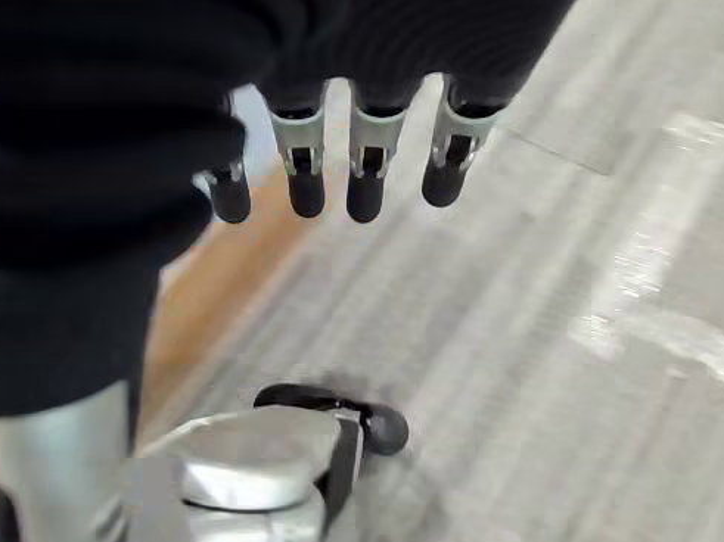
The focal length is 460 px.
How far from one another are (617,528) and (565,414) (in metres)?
0.118

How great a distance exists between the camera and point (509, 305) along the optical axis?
0.569 meters

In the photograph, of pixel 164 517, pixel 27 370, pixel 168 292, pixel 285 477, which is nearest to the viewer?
pixel 27 370

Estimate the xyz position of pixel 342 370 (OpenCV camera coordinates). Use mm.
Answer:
(-23, 119, 548)

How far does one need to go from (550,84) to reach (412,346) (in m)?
0.404

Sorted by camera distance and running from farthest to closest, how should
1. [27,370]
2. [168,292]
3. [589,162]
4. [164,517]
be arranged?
1. [589,162]
2. [168,292]
3. [164,517]
4. [27,370]

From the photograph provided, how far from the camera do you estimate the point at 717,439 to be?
1.749ft

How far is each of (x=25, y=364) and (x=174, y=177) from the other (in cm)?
3.3

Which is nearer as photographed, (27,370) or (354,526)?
(27,370)

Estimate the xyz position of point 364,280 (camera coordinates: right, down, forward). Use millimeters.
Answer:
(3, 13, 577)

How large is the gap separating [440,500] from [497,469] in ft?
0.233

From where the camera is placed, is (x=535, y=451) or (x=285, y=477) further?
(x=535, y=451)

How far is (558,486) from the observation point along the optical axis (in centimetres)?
52.1

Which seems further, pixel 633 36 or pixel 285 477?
pixel 633 36

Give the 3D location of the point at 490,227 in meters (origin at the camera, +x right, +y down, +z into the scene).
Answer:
(0.158, -0.054, 0.599)

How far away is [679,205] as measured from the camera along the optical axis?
24.10 inches

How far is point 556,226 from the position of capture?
59.8cm

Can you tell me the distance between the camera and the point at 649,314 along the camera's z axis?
0.576 m

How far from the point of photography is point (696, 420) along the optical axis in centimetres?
54.0

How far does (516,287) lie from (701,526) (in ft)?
0.973

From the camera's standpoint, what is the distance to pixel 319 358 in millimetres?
552

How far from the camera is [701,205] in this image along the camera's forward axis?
613mm

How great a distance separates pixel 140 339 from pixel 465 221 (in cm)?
55.7
